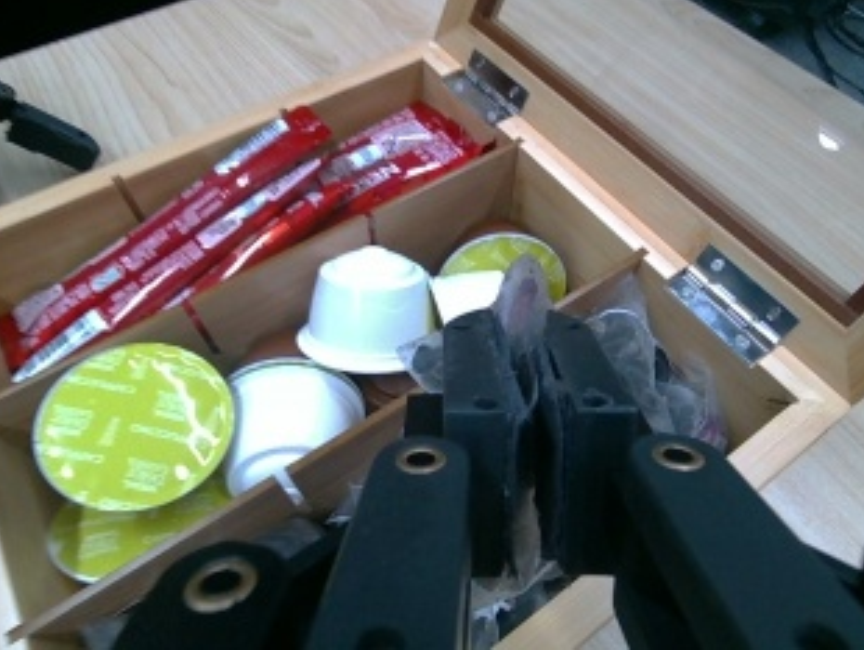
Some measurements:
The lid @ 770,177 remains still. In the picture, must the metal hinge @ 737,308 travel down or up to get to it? up
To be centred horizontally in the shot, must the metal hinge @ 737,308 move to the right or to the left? left
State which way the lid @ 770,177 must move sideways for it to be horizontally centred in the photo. left
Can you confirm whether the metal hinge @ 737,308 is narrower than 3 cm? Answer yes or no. Yes.
